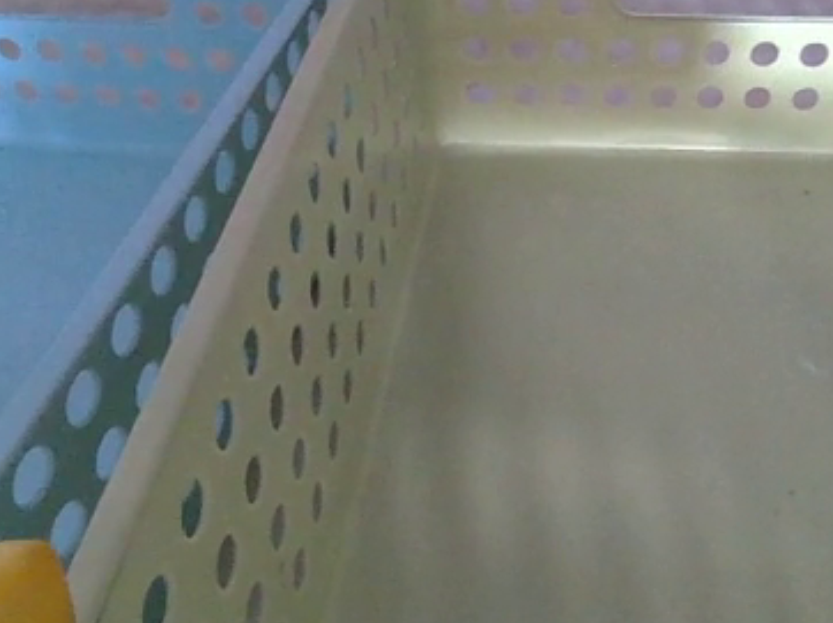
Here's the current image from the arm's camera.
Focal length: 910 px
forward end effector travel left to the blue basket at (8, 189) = 20 centimeters.
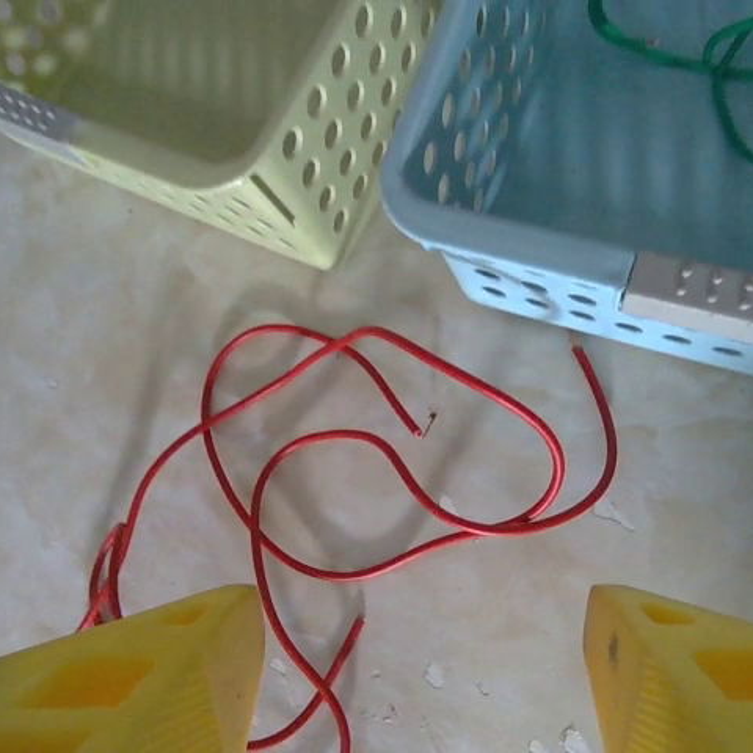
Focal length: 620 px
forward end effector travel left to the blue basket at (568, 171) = 17 centimeters.
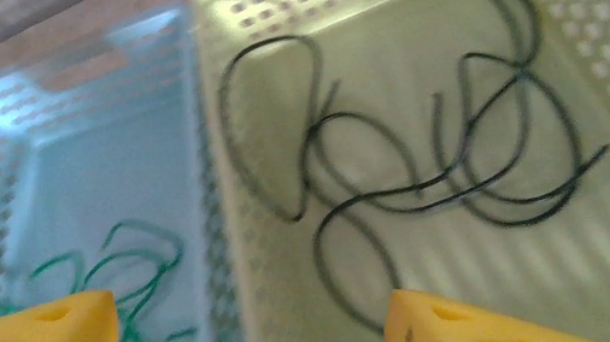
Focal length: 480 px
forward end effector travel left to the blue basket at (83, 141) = 29 centimeters.
